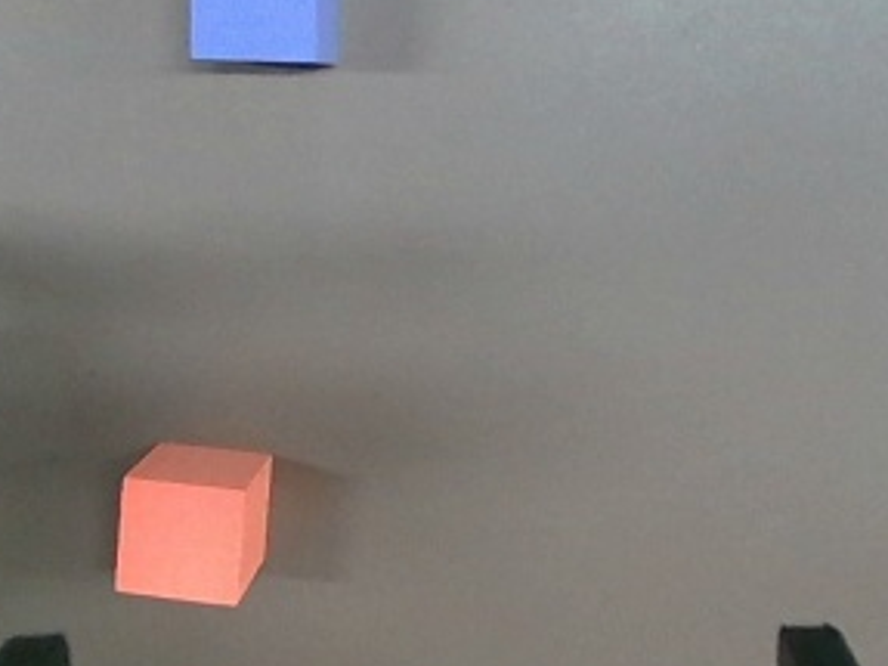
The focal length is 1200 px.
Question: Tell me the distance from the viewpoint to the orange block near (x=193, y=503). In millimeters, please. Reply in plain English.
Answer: Looking through the camera, the orange block near (x=193, y=503) is about 585 mm away.

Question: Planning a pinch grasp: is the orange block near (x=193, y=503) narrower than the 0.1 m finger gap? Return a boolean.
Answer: true

